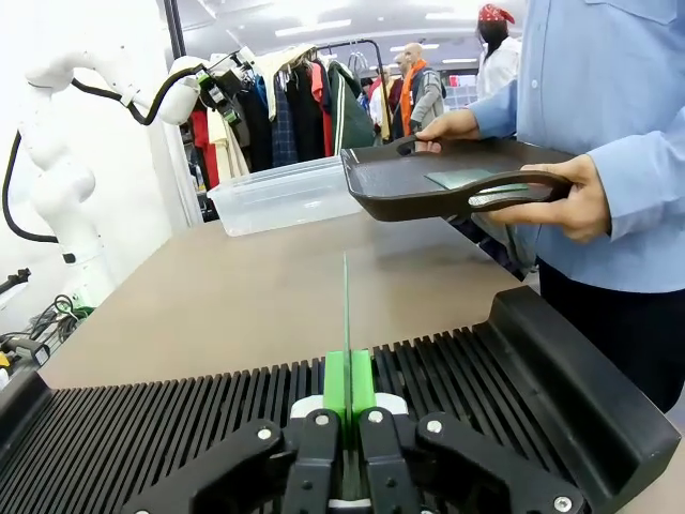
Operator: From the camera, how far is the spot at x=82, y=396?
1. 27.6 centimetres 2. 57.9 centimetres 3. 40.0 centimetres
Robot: 1.
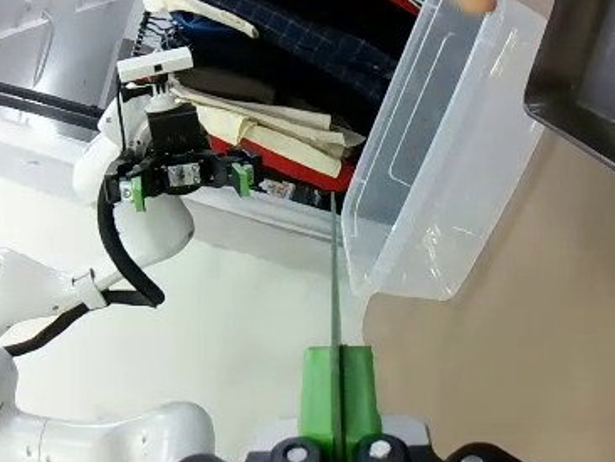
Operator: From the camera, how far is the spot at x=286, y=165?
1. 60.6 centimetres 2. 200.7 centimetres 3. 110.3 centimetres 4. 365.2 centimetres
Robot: 2.
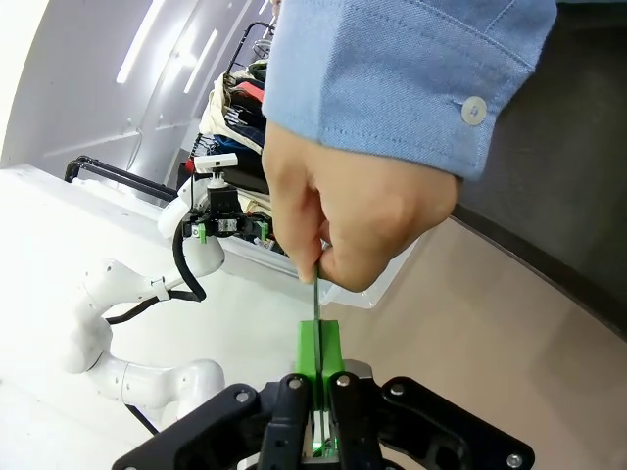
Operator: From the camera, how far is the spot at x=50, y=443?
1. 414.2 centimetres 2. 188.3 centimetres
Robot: 2.
